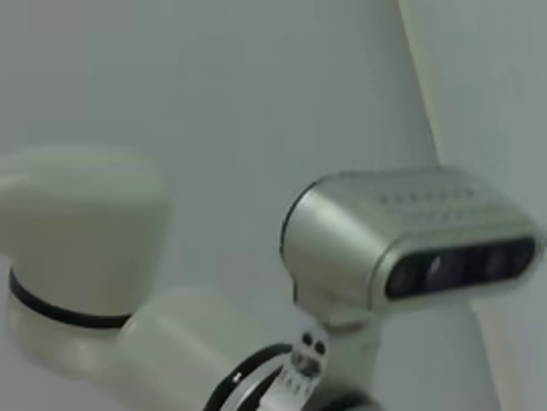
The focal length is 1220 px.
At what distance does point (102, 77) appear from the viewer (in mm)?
891

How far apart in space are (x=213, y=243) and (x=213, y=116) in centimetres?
9.6

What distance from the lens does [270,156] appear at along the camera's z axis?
3.081 ft

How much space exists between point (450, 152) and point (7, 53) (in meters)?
0.358

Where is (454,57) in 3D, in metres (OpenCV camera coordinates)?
(0.139, -0.114, 0.940)

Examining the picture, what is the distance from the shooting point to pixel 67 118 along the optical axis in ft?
2.888

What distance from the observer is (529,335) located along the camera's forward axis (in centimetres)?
93.3

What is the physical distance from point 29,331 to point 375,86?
532 mm

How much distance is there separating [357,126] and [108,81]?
0.666 feet

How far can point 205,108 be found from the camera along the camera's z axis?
92.0cm

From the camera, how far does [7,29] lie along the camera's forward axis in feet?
2.847

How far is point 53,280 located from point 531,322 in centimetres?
53.4

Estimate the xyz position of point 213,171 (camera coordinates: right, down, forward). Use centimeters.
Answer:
(-4.5, -2.6, 92.1)

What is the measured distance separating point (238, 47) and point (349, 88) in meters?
0.098

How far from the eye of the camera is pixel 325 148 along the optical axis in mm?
957

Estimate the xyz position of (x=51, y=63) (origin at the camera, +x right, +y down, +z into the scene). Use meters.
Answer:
(-0.158, -0.101, 0.878)

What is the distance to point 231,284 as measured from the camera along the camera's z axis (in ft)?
3.031

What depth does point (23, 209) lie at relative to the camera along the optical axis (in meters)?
0.465
